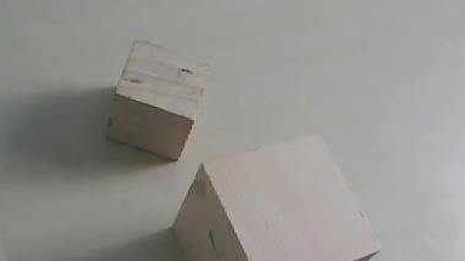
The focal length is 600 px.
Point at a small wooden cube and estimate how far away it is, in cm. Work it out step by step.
Pixel: (158, 94)
Edges: (140, 149), (173, 52)
Size in pixels = √((173 − 140)² + (149 − 52)²) = 102 px
Physical size ≈ 6.6 cm
Depth = focal length × physical size ÷ size in pixels = 600 × 6.6 ÷ 102 = 38.8 cm
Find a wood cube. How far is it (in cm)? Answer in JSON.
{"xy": [272, 227], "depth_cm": 31.3}
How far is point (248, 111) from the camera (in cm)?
45.1
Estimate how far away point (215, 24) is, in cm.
48.2
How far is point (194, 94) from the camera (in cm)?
37.7
